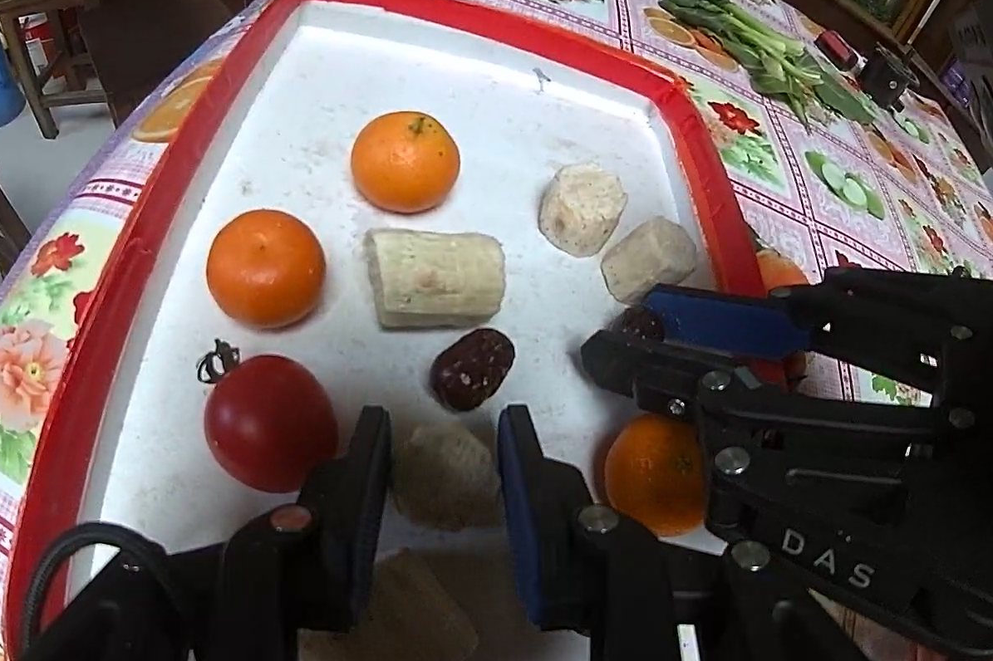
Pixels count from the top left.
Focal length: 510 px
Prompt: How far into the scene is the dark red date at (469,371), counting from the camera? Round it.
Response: The depth is 13 cm.

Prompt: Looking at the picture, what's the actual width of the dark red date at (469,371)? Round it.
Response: 2 cm wide.

